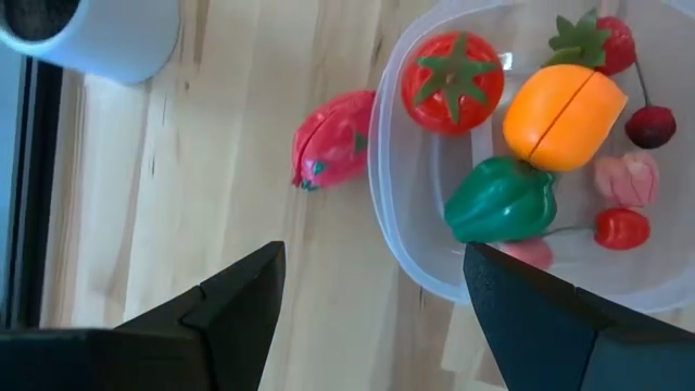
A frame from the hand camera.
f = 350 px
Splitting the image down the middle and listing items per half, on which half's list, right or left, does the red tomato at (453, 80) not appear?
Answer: left
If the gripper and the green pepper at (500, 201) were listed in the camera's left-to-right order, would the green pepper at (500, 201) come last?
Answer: yes
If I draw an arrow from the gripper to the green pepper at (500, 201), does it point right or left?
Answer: right
